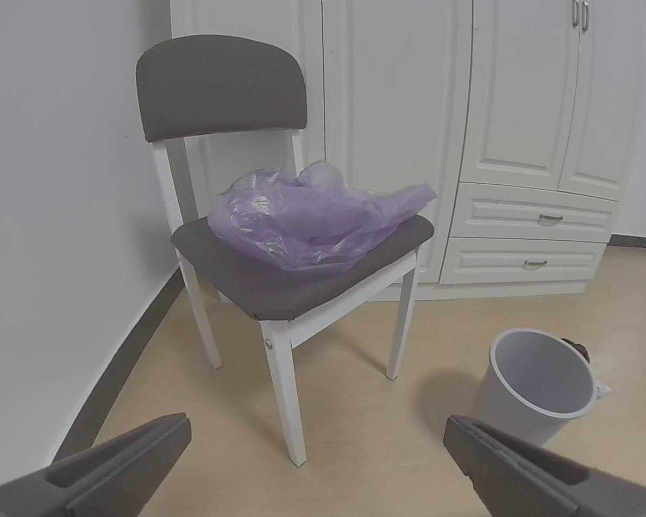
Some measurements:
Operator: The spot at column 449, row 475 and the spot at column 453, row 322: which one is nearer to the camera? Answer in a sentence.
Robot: Comparing how far the spot at column 449, row 475 and the spot at column 453, row 322 are from the camera, the nearer is the spot at column 449, row 475.
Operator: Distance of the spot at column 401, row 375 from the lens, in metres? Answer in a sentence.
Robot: In camera coordinates, the spot at column 401, row 375 has a depth of 0.72 metres.
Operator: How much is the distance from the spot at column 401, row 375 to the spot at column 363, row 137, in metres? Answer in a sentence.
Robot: The spot at column 363, row 137 lies at a distance from the spot at column 401, row 375 of about 0.66 metres.
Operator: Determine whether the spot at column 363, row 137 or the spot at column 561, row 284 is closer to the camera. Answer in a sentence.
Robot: Comparing the spot at column 363, row 137 with the spot at column 561, row 284, the nearer to the camera is the spot at column 363, row 137.
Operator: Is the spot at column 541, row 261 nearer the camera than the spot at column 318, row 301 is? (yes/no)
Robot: No
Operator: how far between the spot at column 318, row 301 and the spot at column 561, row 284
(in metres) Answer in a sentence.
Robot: Taking depth into account, the spot at column 318, row 301 and the spot at column 561, row 284 are 1.23 metres apart.
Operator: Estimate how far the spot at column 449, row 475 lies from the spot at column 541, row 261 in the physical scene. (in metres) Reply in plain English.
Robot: Straight-line distance, the spot at column 541, row 261 to the spot at column 449, row 475: 0.86 metres.
